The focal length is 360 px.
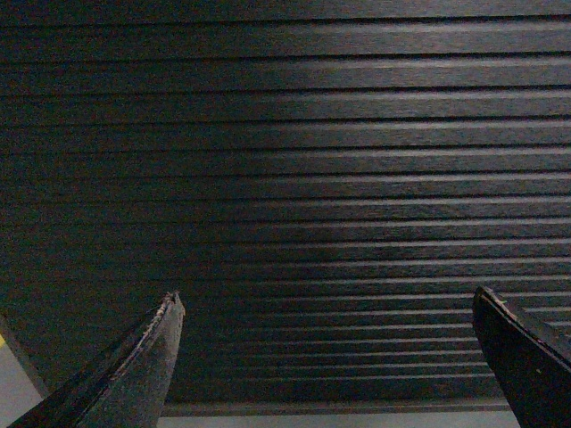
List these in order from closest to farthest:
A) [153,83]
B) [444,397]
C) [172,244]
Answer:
1. [153,83]
2. [172,244]
3. [444,397]

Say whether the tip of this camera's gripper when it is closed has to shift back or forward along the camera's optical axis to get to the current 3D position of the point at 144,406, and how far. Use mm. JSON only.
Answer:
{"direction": "back", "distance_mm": 31}

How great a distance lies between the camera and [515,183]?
303mm

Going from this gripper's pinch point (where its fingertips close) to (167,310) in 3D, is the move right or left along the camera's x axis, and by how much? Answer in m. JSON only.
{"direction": "left", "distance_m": 0.040}

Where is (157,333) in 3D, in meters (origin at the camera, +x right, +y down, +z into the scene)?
(-0.031, 0.026, 0.082)

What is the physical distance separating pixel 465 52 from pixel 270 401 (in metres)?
0.431

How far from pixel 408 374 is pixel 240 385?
0.203m

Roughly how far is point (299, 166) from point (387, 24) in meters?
0.117

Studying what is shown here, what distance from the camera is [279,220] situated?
318mm

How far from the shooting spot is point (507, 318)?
0.278ft

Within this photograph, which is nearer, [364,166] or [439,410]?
[364,166]

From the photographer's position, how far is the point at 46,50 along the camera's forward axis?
24.4cm

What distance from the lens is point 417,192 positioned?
30.4 cm

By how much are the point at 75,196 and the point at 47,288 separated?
4.52 inches

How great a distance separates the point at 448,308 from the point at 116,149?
0.349 metres

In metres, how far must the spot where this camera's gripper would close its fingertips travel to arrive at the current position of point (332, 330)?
0.306

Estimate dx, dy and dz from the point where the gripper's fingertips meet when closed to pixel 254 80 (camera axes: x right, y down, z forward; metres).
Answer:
(-0.037, -0.122, 0.153)

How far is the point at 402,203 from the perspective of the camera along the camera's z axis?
309mm

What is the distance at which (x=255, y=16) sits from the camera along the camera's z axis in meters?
0.235

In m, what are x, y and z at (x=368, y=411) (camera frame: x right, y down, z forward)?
(0.095, 0.248, 0.461)

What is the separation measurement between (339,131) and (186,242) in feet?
0.544

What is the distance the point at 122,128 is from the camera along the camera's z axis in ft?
0.890

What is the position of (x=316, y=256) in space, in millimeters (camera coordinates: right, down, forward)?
(20, 33, 336)

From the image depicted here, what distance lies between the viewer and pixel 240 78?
252mm

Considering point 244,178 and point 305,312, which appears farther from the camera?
point 305,312

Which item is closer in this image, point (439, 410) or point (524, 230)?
point (524, 230)

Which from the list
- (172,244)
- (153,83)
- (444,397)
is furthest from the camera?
(444,397)
